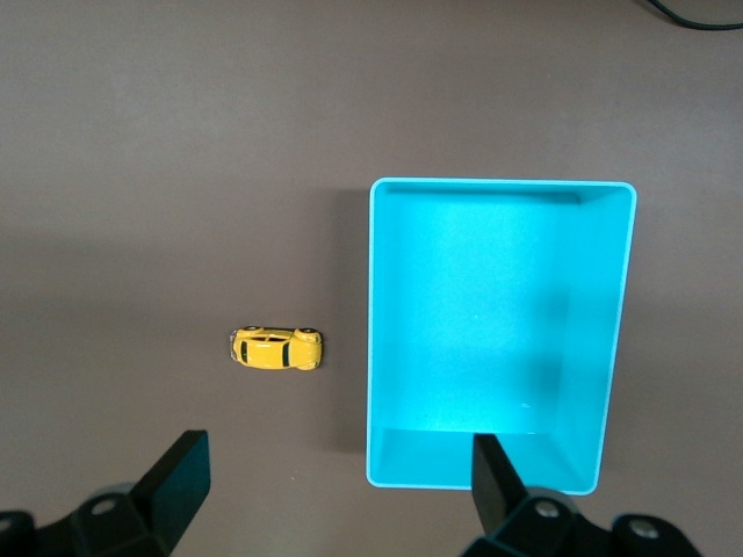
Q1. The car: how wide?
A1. About 1.9 in.

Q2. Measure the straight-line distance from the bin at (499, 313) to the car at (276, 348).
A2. About 10.4 in.

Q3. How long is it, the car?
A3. About 4.3 in.

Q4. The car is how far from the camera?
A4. About 20.5 in.

